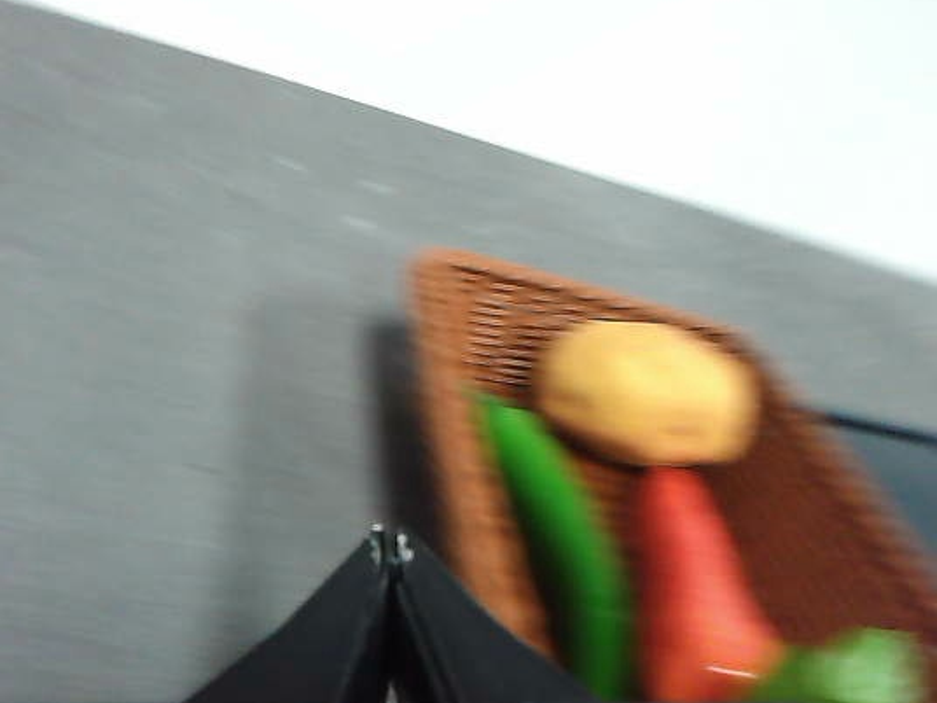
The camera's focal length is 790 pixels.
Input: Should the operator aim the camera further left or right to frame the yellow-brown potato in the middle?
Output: right
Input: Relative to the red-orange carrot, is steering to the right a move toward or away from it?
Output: toward
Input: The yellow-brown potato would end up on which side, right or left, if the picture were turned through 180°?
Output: left
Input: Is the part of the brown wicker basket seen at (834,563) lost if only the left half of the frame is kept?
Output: yes
